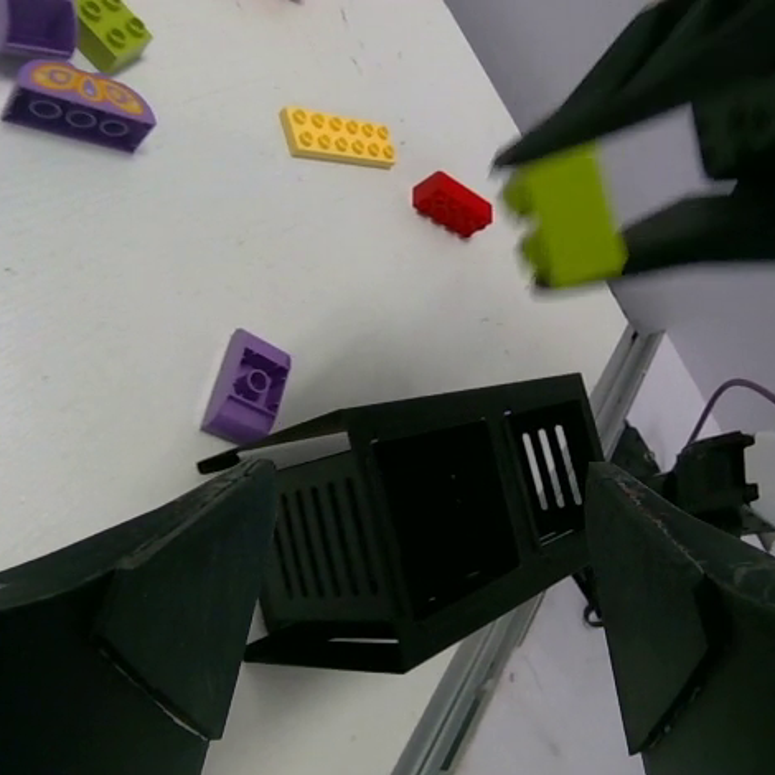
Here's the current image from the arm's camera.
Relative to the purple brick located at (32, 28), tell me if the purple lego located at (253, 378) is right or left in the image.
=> Right.
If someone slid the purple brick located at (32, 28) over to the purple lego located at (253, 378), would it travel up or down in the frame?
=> Down.
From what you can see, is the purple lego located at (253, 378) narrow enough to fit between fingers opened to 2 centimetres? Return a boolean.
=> False
